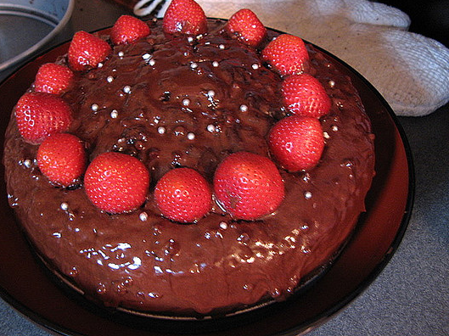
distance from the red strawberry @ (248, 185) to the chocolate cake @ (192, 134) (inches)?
roughly 2 inches
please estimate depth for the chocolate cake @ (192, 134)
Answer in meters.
roughly 0.44 meters
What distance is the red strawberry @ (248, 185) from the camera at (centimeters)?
roughly 41 centimeters
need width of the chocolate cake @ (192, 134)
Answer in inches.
roughly 9 inches
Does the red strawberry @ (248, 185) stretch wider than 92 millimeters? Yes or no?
no
